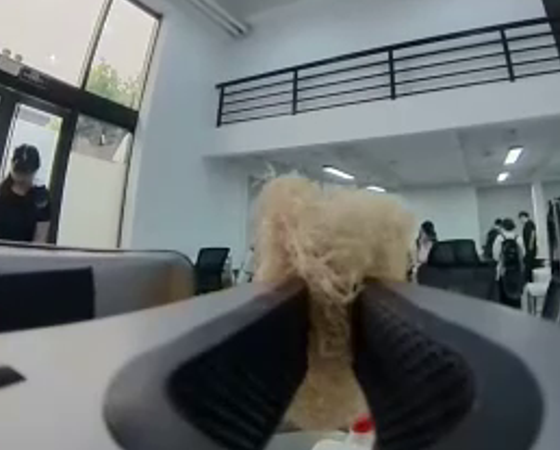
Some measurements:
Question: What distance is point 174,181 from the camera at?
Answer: 469.4 cm

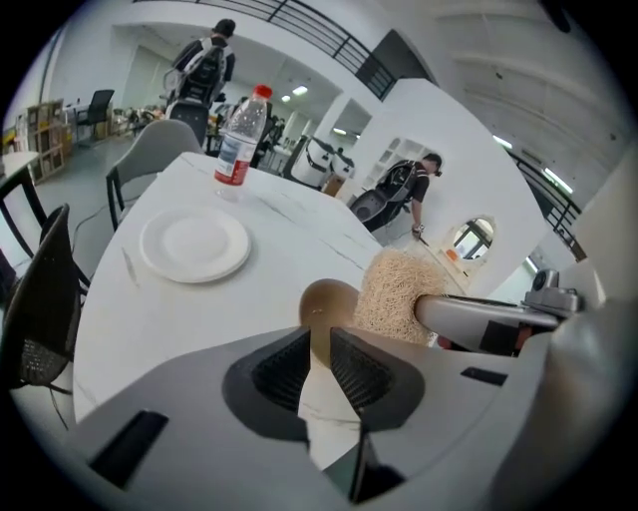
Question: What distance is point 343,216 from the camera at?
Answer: 58.1 cm

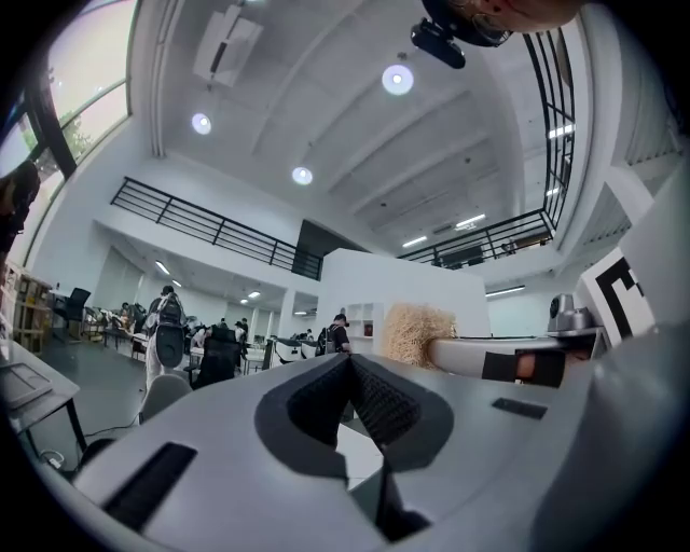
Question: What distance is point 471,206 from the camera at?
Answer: 521.1 cm

